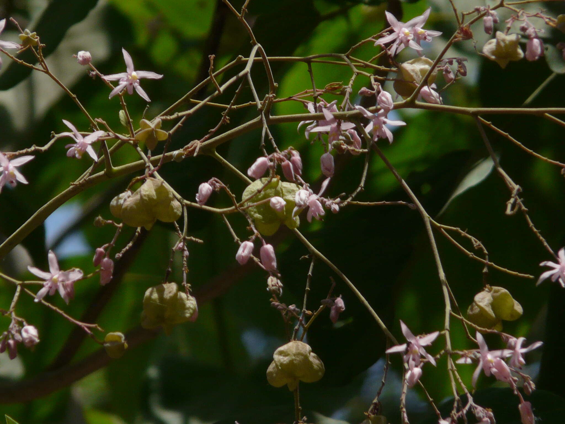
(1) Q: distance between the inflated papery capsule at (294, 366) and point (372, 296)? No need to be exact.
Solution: Roughly 13 cm.
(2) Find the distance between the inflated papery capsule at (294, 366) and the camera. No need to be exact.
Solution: Approximately 32 cm.
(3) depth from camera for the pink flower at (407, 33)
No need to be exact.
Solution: Around 34 cm.
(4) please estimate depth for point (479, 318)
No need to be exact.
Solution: 32 cm or so.
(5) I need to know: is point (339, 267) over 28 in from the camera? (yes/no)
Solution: no
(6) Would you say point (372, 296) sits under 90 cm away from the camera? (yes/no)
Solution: yes
